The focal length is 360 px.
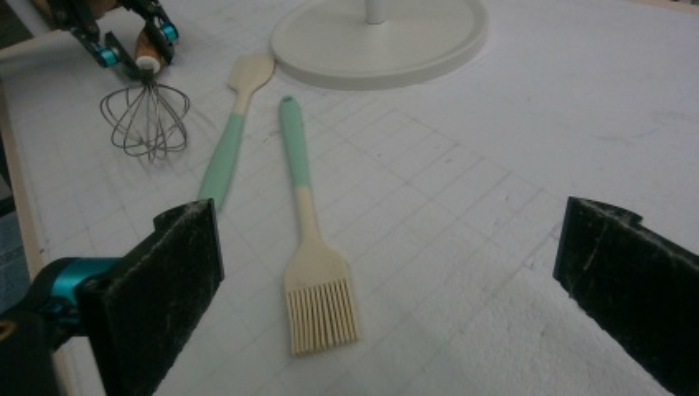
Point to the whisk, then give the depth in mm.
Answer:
(145, 116), 304 mm

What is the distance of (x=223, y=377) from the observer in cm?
15.4

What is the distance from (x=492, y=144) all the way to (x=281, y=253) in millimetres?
148

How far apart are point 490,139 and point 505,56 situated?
4.27 inches

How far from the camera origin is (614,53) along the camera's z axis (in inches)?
11.04

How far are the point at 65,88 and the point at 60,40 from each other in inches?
5.90

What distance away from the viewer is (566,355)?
143 millimetres

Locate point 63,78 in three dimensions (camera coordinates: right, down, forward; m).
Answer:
(-0.303, -0.126, 0.377)

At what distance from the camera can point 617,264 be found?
72mm

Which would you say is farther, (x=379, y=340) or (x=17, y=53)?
(x=17, y=53)

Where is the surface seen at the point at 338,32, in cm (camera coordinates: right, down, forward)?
(-1.1, -15.8, 34.2)

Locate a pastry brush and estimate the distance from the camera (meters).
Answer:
(304, 216), 0.202 meters

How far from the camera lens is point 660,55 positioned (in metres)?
0.270

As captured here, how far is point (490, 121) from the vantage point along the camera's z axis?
0.801 feet

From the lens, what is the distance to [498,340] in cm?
15.0

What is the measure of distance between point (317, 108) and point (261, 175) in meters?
0.077

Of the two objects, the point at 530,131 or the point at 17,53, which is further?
the point at 17,53

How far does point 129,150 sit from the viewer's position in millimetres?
274

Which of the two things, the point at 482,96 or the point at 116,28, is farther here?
the point at 116,28
